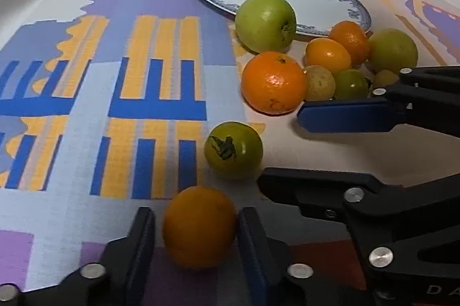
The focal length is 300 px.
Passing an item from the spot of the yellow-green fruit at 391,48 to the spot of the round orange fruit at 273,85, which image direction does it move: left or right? left
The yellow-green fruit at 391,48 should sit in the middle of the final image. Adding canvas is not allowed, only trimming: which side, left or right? left
